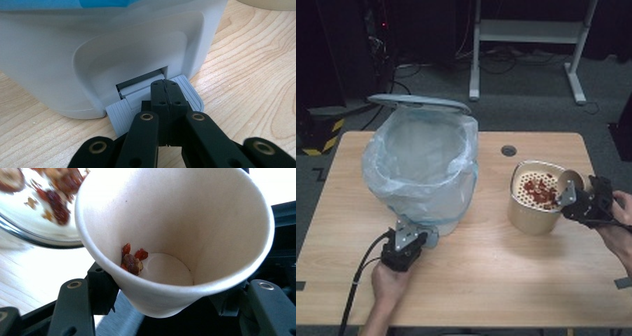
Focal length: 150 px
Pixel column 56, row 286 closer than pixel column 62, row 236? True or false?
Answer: False
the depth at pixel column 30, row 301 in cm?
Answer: 17.1
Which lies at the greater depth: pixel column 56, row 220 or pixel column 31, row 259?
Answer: pixel column 31, row 259
